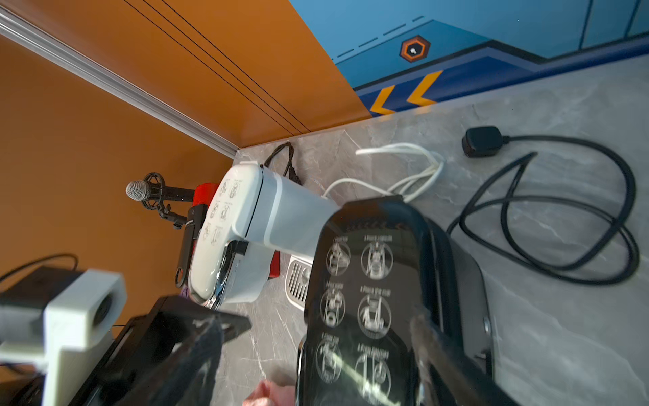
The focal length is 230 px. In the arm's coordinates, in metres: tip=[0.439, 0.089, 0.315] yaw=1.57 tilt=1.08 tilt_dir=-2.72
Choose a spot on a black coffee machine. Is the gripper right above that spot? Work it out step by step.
Black coffee machine: pixel (397, 344)
Where the gripper would land: (382, 326)
Gap right in the image ≈ 0.008 m
Gap up in the image ≈ -0.008 m
Image right, in the arm's axes = (cos(yaw), sin(yaw)) = (cos(1.57), sin(1.57)) = (0.001, 1.000)
Image up, in the arm's axes = (-sin(yaw), cos(yaw)) = (-1.000, 0.001)
Move = gap right × image right + gap up × image up = 0.008 × (0.001, 1.000) + (-0.008) × (-1.000, 0.001) = (0.008, 0.008) m
Goal = tip + move = (0.439, 0.089) + (0.008, 0.008) = (0.447, 0.097) m
Length of the move = √(0.008² + 0.008²) = 0.011 m
Lined up (within 0.02 m)? 0.011 < 0.02, so yes
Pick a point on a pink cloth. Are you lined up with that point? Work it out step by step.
Pink cloth: pixel (280, 393)
Where the gripper would land: (382, 326)
Gap right in the image ≈ -0.300 m
Gap up in the image ≈ -0.106 m
Image right, in the arm's axes = (cos(yaw), sin(yaw)) = (cos(1.57), sin(1.57)) = (0.001, 1.000)
Image up, in the arm's axes = (-sin(yaw), cos(yaw)) = (-1.000, 0.001)
Move = gap right × image right + gap up × image up = -0.300 × (0.001, 1.000) + (-0.106) × (-1.000, 0.001) = (0.106, -0.300) m
Goal = tip + move = (0.439, 0.089) + (0.106, -0.300) = (0.545, -0.211) m
Length of the move = √(0.106² + (-0.300)²) = 0.318 m
Lined up (within 0.02 m)? 0.318 ≥ 0.02, so no
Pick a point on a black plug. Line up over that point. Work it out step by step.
Black plug: pixel (483, 141)
Where the gripper would land: (382, 326)
Gap right in the image ≈ 0.098 m
Gap up in the image ≈ 0.225 m
Image right, in the arm's axes = (cos(yaw), sin(yaw)) = (cos(1.57), sin(1.57)) = (0.001, 1.000)
Image up, in the arm's axes = (-sin(yaw), cos(yaw)) = (-1.000, 0.001)
Move = gap right × image right + gap up × image up = 0.098 × (0.001, 1.000) + 0.225 × (-1.000, 0.001) = (-0.225, 0.098) m
Goal = tip + move = (0.439, 0.089) + (-0.225, 0.098) = (0.214, 0.187) m
Length of the move = √((-0.225)² + 0.098²) = 0.245 m
Lined up before the move (within 0.02 m)? 0.245 ≥ 0.02, so no
